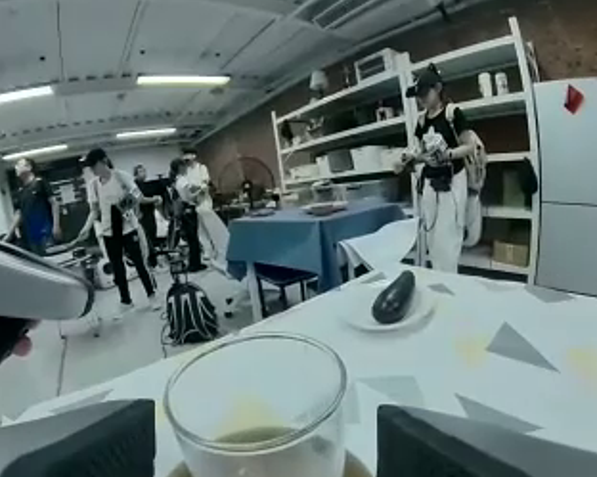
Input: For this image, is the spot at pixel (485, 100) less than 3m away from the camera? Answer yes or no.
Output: Yes
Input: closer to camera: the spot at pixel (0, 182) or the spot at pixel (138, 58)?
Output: The spot at pixel (138, 58)
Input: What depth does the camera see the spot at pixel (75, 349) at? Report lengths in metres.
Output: 1.86m
